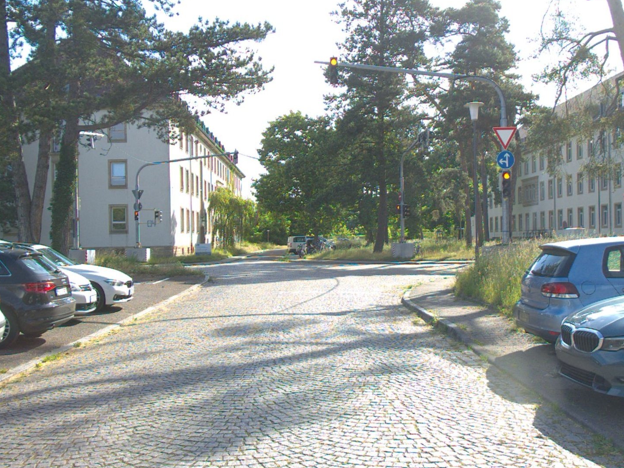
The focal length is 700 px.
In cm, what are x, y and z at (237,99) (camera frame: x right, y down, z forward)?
(-314, -535, 2944)

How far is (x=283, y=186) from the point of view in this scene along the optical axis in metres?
66.5

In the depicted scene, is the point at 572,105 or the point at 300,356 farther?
the point at 572,105

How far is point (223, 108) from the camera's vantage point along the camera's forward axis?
27.7 m

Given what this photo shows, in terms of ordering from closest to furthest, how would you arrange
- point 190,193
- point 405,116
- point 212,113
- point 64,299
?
point 64,299 → point 212,113 → point 405,116 → point 190,193

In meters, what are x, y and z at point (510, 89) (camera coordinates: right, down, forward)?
(12.97, -8.98, 45.82)

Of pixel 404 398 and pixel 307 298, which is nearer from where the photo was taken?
pixel 404 398

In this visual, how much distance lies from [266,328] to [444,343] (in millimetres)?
3250

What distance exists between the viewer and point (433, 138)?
143 ft

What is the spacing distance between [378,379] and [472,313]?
620cm

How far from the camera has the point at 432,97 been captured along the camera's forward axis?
4640 cm

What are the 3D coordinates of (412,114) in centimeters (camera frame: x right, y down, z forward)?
(676, -771, 4740)

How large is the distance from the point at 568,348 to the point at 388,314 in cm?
787

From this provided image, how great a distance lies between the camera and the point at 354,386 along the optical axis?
24.3 feet

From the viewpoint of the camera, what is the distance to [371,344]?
34.3 ft

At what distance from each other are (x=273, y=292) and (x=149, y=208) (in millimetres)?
38066

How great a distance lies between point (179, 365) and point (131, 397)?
5.91 ft

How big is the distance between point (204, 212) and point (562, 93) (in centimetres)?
5169

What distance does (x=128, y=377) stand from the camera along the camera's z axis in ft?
26.8

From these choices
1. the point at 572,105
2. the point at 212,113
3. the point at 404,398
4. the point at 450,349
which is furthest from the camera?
the point at 572,105

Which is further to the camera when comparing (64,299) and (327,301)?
(327,301)

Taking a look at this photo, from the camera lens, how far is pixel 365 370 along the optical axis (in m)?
8.10

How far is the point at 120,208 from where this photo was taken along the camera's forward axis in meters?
56.7
